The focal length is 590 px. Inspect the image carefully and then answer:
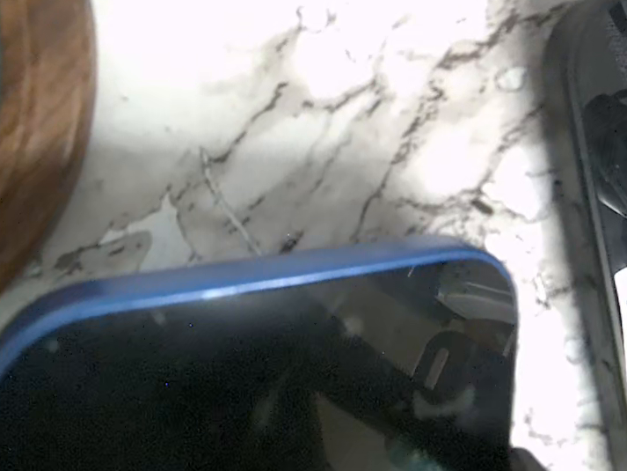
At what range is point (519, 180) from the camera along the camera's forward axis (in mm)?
92

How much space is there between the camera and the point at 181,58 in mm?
79

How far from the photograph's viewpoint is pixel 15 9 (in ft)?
0.228

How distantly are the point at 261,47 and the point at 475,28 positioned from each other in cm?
3.2

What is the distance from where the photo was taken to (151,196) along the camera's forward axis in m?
0.082

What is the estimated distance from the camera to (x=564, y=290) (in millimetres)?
97

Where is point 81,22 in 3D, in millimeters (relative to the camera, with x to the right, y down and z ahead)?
(-31, -26, 73)

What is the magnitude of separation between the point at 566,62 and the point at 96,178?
71 millimetres

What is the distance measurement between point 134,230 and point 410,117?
4.3 centimetres

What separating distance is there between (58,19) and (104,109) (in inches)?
0.49

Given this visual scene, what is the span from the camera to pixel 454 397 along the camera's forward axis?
0.263 ft

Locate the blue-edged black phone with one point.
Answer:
[231,423]

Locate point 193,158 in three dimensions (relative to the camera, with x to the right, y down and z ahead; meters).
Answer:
(-0.017, -0.011, 0.082)

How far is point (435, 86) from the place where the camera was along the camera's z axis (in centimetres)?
8.7

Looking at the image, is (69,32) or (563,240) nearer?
(69,32)

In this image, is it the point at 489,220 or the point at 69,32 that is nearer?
the point at 69,32

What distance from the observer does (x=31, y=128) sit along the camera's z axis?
73mm
